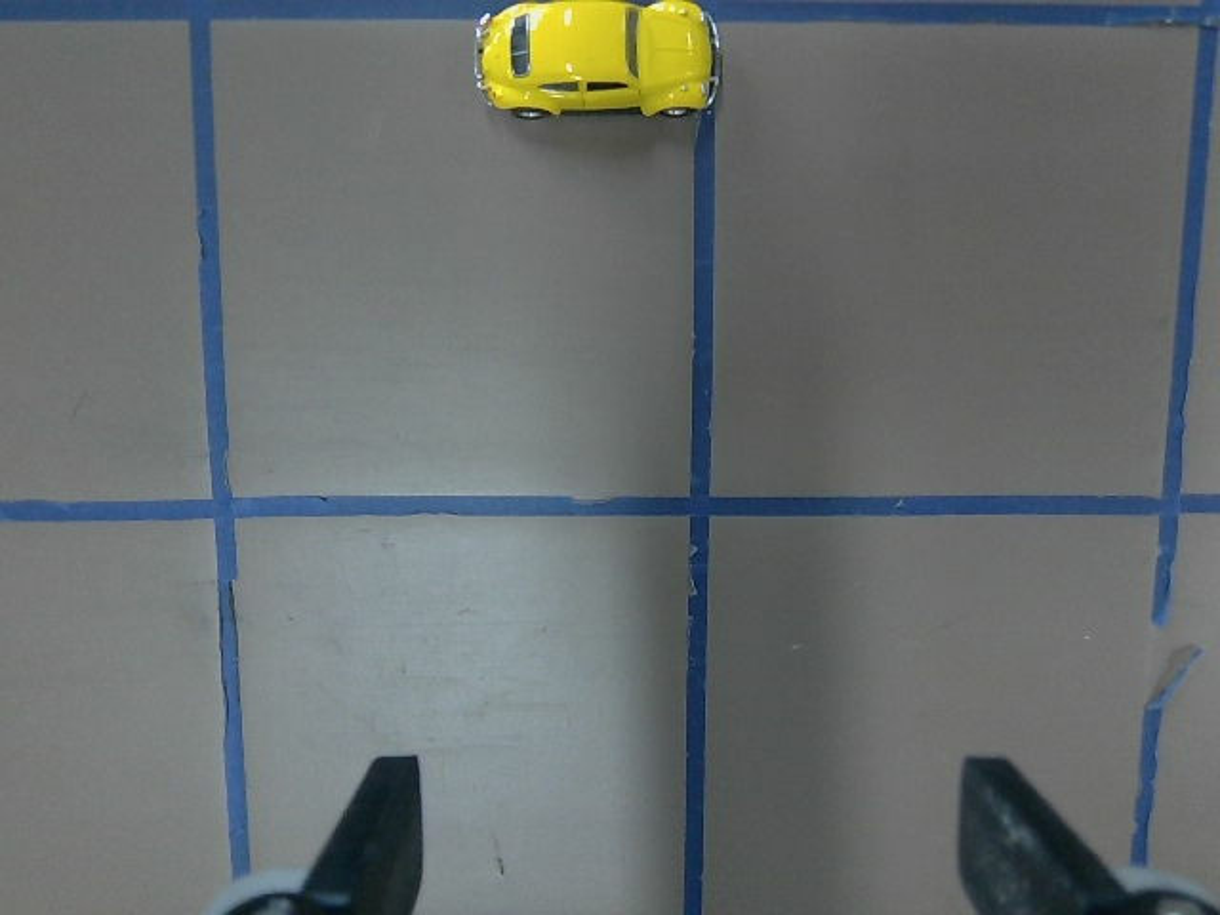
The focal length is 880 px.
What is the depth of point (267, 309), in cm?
43.7
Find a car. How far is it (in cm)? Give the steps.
Location: (565, 56)
Opposite edges: (475, 59), (719, 59)
Apparent span = 719 - 475 = 244 px
Physical span ≈ 11.4 cm
Distance from the camera = focal length * physical span / apparent span = 880 * 11.4 / 244 = 41.1 cm
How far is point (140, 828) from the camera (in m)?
0.470
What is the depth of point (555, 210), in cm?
43.4
